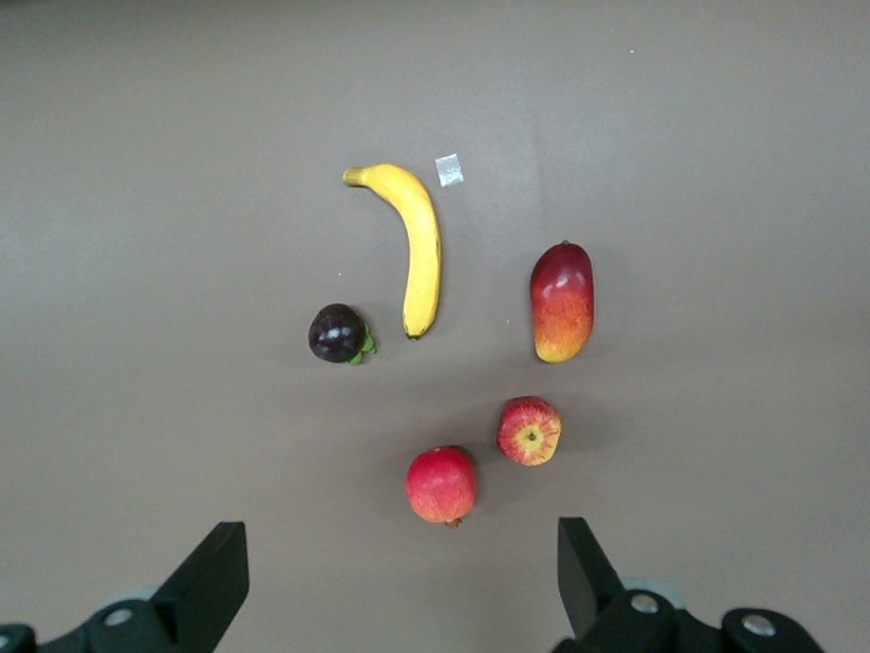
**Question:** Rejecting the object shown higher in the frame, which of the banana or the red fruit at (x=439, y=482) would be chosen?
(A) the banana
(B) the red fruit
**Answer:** (B)

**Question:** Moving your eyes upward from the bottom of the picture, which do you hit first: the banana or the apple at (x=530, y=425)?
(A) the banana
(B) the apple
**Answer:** (B)

